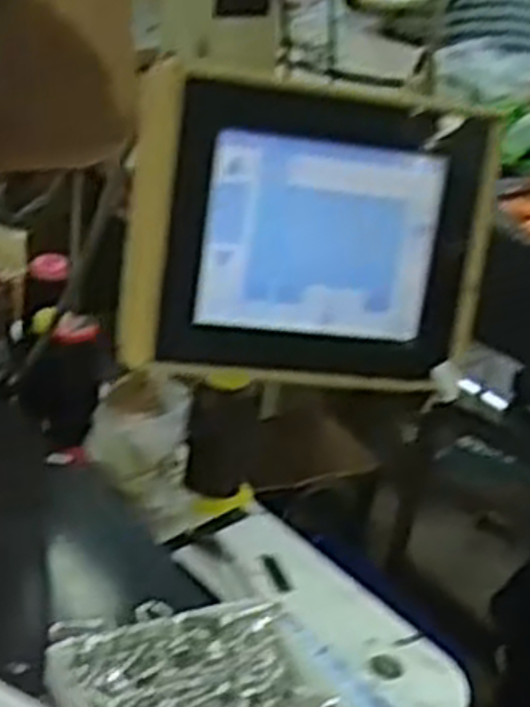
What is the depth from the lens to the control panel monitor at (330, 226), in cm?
54.9
